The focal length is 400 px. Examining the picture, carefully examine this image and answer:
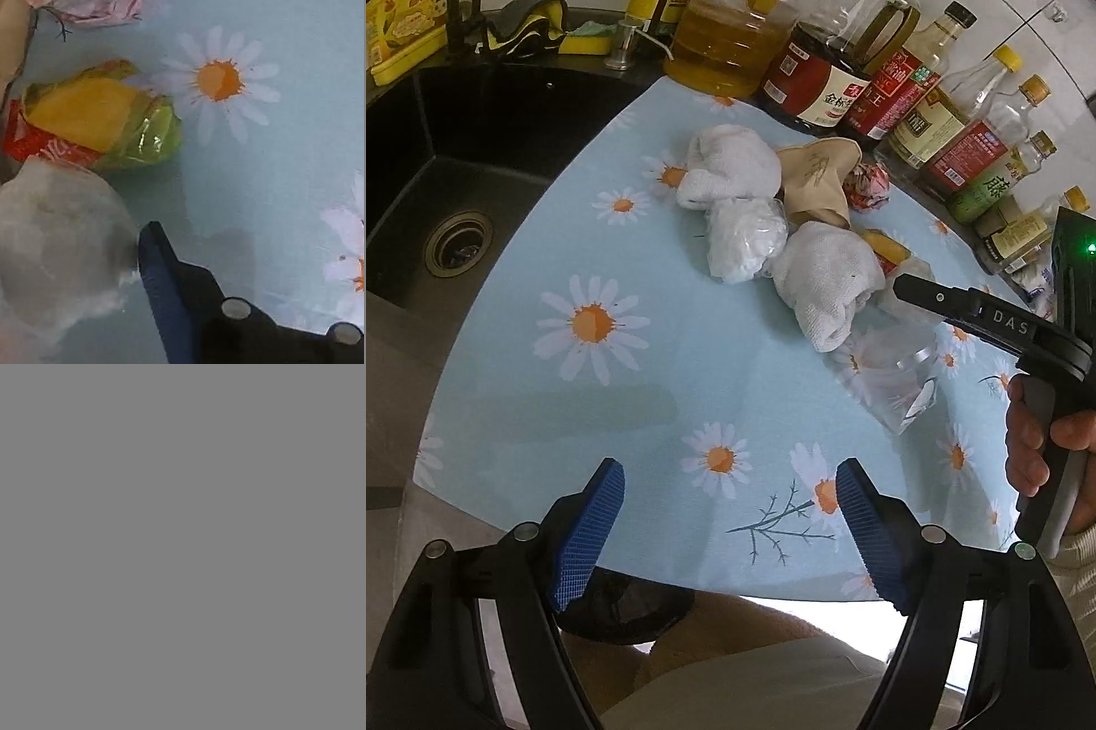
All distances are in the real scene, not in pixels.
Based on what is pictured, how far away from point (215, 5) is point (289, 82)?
51 mm

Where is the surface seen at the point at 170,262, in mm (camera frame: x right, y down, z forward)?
(-2, 19, 96)

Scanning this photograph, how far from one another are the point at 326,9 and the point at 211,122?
0.271ft

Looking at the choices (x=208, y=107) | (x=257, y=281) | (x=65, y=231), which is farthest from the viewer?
(x=208, y=107)

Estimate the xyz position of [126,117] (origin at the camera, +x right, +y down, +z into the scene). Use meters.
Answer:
(-0.019, -0.022, 0.137)

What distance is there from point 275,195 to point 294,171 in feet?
0.040

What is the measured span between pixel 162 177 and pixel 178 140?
0.053 feet

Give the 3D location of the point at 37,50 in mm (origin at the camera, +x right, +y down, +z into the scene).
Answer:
(-69, -65, 180)

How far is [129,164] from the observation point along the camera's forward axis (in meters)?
0.144

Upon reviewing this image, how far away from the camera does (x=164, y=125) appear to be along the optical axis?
141mm

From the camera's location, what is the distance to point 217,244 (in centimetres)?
14.8

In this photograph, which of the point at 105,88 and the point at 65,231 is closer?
the point at 65,231

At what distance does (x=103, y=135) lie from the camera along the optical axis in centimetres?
13.8

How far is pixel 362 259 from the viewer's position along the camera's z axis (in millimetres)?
141

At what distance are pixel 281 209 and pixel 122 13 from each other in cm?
10.7

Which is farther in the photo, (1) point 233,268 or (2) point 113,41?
(2) point 113,41

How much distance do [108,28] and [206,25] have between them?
47 millimetres

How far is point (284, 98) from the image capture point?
0.528 feet

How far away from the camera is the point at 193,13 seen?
17.7 cm

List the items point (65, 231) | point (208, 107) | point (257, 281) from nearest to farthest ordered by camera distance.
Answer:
point (65, 231), point (257, 281), point (208, 107)

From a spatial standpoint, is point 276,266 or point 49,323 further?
point 276,266

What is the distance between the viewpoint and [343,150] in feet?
0.500

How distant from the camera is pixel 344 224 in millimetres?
145
